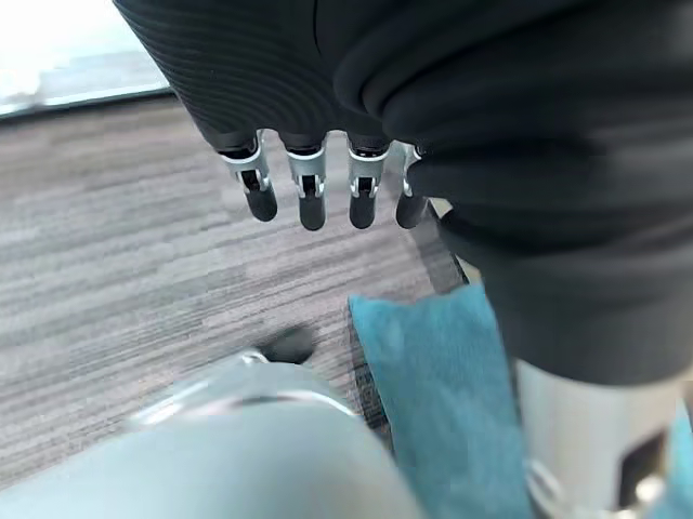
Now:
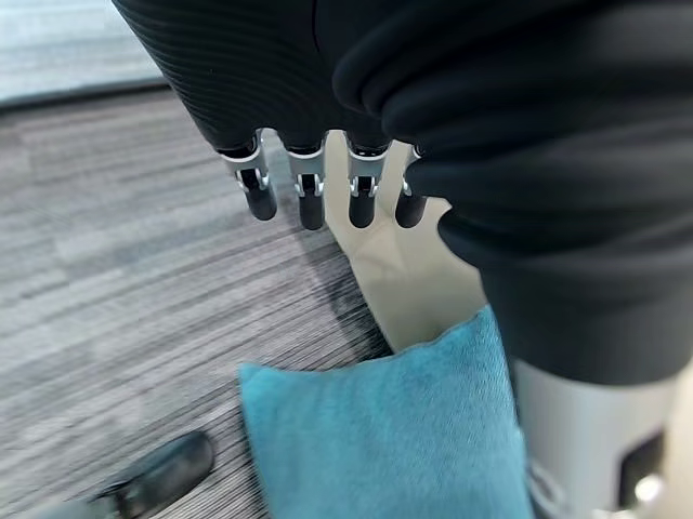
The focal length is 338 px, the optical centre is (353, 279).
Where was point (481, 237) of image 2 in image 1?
on the gripper
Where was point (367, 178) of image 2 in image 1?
on the gripper
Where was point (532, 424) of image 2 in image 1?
on the gripper
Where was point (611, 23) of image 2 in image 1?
on the gripper
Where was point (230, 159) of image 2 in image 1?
on the gripper
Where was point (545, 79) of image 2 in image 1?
on the gripper
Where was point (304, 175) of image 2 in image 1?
on the gripper
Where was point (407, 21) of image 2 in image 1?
on the gripper
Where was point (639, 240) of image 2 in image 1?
on the gripper
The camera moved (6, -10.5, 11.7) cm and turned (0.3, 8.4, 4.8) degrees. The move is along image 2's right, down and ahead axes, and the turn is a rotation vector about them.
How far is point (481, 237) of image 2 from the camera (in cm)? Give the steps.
In image 1: it moves with the camera, so can't triangulate
Depth: about 6.6 cm
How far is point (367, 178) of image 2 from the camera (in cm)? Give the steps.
In image 1: it moves with the camera, so can't triangulate
Depth: about 16.9 cm
